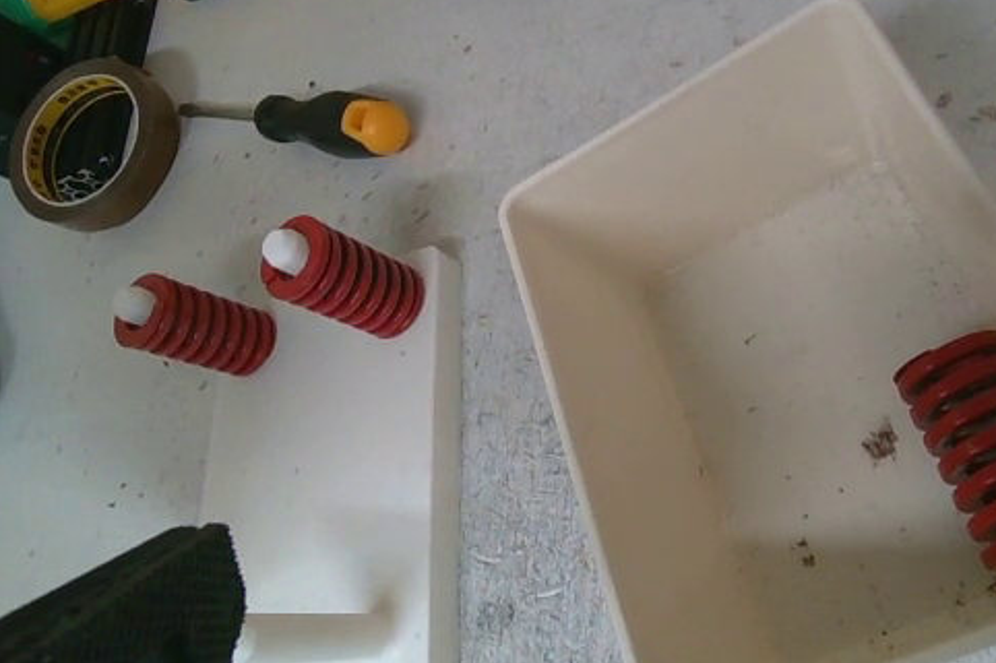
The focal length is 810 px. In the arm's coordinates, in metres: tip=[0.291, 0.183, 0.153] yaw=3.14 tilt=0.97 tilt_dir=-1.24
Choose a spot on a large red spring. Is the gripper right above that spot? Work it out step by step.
Large red spring: at (978, 407)
Spot straight below the gripper: (855, 605)
Error right in the image ≈ 0.039 m
Error up in the image ≈ 0.040 m
Image right, in the arm's axes = (cos(yaw), sin(yaw)) = (cos(3.14), sin(3.14)) = (-1.000, 0.002)
Image up, in the arm's axes = (-sin(yaw), cos(yaw)) = (-0.002, -1.000)
Move = error right × image right + error up × image up = 0.039 × (-1.000, 0.002) + 0.040 × (-0.002, -1.000) = (-0.039, -0.040) m
New position = tip + move = (0.291, 0.183) + (-0.039, -0.040) = (0.252, 0.143) m
Length of the move = √((-0.039)² + (-0.040)²) = 0.056 m
Lined up (within 0.02 m)? 0.056 ≥ 0.02, so no
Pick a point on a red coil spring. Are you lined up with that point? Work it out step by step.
Red coil spring: at (350, 281)
Spot straight below the gripper: (855, 605)
Error right in the image ≈ -0.146 m
Error up in the image ≈ 0.104 m
Image right, in the arm's axes = (cos(yaw), sin(yaw)) = (cos(3.14), sin(3.14)) = (-1.000, 0.002)
Image up, in the arm's axes = (-sin(yaw), cos(yaw)) = (-0.002, -1.000)
Move = error right × image right + error up × image up = -0.146 × (-1.000, 0.002) + 0.104 × (-0.002, -1.000) = (0.146, -0.104) m
New position = tip + move = (0.291, 0.183) + (0.146, -0.104) = (0.437, 0.079) m
Length of the move = √(0.146² + (-0.104)²) = 0.179 m
Lined up (within 0.02 m)? 0.179 ≥ 0.02, so no
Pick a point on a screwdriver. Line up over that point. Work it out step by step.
Screwdriver: at (350, 127)
Spot straight below the gripper: (855, 605)
Error right in the image ≈ -0.180 m
Error up in the image ≈ 0.191 m
Image right, in the arm's axes = (cos(yaw), sin(yaw)) = (cos(3.14), sin(3.14)) = (-1.000, 0.002)
Image up, in the arm's axes = (-sin(yaw), cos(yaw)) = (-0.002, -1.000)
Move = error right × image right + error up × image up = -0.180 × (-1.000, 0.002) + 0.191 × (-0.002, -1.000) = (0.180, -0.191) m
New position = tip + move = (0.291, 0.183) + (0.180, -0.191) = (0.471, -0.008) m
Length of the move = √(0.180² + (-0.191)²) = 0.262 m
Already lined up (within 0.02 m)? 0.262 ≥ 0.02, so no
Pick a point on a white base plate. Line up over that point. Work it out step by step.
White base plate: at (331, 469)
Spot straight below the gripper: (855, 605)
Error right in the image ≈ -0.181 m
Error up in the image ≈ 0.050 m
Image right, in the arm's axes = (cos(yaw), sin(yaw)) = (cos(3.14), sin(3.14)) = (-1.000, 0.002)
Image up, in the arm's axes = (-sin(yaw), cos(yaw)) = (-0.002, -1.000)
Move = error right × image right + error up × image up = -0.181 × (-1.000, 0.002) + 0.050 × (-0.002, -1.000) = (0.181, -0.050) m
New position = tip + move = (0.291, 0.183) + (0.181, -0.050) = (0.472, 0.133) m
Length of the move = √(0.181² + (-0.050)²) = 0.188 m
Already lined up (within 0.02 m)? 0.188 ≥ 0.02, so no
